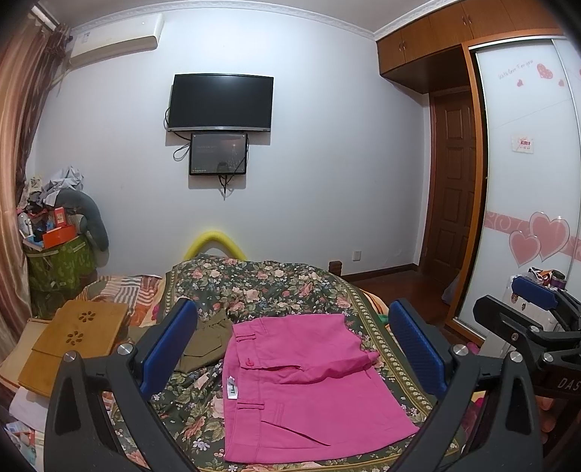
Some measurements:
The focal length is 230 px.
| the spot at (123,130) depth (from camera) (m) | 1.22 |
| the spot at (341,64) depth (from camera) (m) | 1.60 |
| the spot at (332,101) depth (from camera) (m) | 1.68 |
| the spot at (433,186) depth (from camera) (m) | 2.10 |
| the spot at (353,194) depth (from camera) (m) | 1.95 |
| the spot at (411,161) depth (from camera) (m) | 2.09 |
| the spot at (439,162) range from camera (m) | 1.97 |
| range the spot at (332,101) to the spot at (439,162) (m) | 1.30 |
